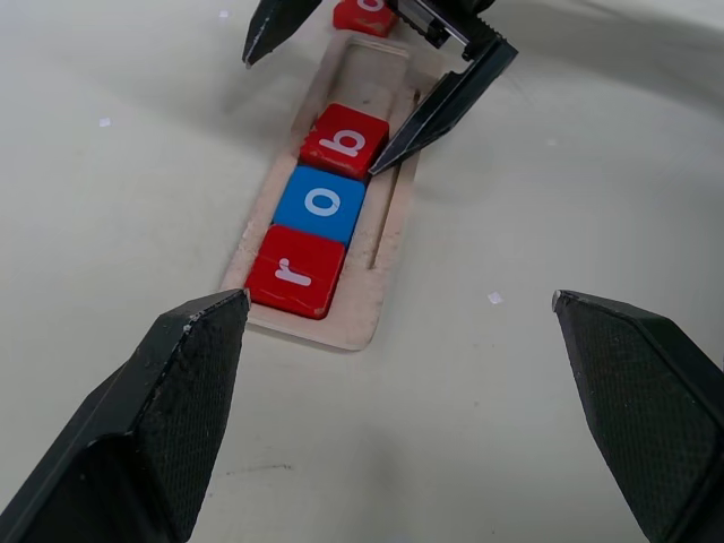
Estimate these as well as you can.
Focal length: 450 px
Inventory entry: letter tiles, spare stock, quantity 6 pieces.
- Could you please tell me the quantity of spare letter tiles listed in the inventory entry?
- The inventory entry lists 6 pieces.
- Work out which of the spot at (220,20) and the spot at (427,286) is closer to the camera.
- the spot at (427,286)
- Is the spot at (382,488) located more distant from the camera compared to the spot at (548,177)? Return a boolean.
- false
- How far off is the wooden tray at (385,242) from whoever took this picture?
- 7.2 inches
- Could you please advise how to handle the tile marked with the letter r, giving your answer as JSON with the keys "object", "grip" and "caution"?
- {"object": "tile marked r", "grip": "pinch gently by opposite edges", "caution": "lift slowly so the neighbouring tile and the tray are not disturbed"}
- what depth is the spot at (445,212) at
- 7.6 inches
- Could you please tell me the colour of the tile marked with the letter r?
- Red
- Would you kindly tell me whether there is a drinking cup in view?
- No, there is no drinking cup in view.
